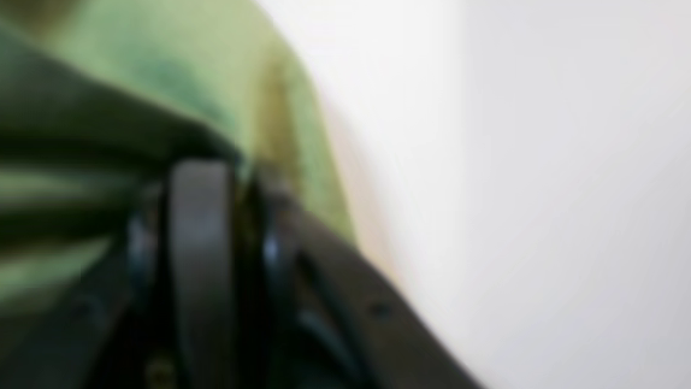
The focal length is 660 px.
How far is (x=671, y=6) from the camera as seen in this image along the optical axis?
0.192 meters

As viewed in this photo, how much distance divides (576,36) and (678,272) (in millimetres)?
64

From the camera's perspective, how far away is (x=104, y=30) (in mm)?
135

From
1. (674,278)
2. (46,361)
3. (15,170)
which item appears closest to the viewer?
(46,361)

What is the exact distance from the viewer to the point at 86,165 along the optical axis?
0.417 ft

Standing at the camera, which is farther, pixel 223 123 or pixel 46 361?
pixel 223 123

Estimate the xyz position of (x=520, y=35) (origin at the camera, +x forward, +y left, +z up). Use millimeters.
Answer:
(180, -43, 39)

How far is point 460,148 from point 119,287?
105mm

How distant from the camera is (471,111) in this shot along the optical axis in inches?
6.83

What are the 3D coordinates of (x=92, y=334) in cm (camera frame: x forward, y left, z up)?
(7.6, 3.1, -1.7)

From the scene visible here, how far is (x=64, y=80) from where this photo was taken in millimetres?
124

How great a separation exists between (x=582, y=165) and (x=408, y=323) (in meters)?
0.109

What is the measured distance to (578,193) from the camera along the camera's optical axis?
17.5cm

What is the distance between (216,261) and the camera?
0.289 feet

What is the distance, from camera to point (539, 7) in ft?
0.600

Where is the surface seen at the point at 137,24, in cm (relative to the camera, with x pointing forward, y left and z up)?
(13.6, 4.3, 3.5)

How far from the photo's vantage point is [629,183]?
0.179 m

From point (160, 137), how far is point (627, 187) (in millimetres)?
117

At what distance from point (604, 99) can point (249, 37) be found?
94mm

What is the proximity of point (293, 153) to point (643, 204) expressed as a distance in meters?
0.093

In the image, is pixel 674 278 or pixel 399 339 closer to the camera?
pixel 399 339

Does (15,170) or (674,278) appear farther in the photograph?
(674,278)

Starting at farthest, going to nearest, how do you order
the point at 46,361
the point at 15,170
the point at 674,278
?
the point at 674,278 > the point at 15,170 > the point at 46,361
